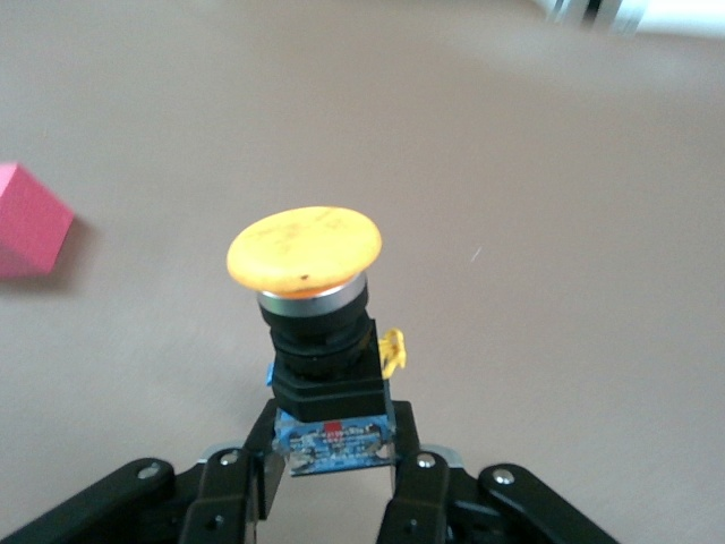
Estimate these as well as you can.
- Is a red cube visible?
- Yep
- Point to the button.
- x=323, y=340
- the depth at pixel x=316, y=377?
- 117 mm
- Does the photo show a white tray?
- Nope
